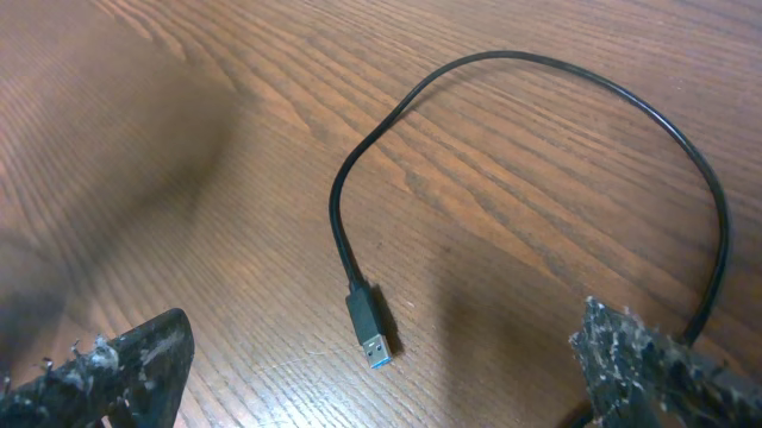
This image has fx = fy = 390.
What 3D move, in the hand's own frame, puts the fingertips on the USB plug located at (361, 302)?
0.9 cm left; 5.4 cm down; 9.0 cm forward
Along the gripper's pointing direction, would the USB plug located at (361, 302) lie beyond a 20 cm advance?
no
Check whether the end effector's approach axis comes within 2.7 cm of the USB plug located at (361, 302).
no
